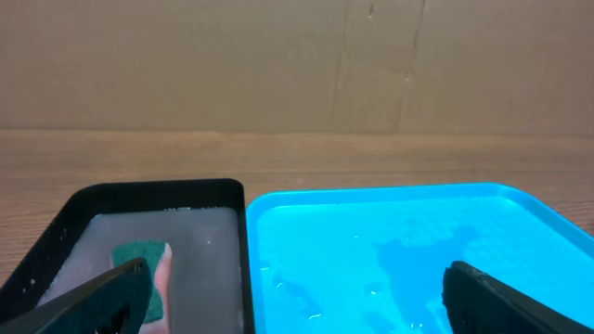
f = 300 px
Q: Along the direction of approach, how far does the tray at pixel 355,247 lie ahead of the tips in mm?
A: That'd be 197 mm.
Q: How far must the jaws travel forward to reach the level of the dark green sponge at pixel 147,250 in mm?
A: 146 mm along the approach axis.
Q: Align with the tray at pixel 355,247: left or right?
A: From what I can see, right.
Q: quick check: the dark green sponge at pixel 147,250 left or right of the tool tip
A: Should be left.
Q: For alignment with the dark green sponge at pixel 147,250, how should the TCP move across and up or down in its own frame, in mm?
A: It's 140 mm to the left and 119 mm down.
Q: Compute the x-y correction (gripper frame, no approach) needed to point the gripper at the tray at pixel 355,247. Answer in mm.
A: To center the tray at pixel 355,247 on the tool axis, the gripper moves 66 mm to the right and 159 mm down.
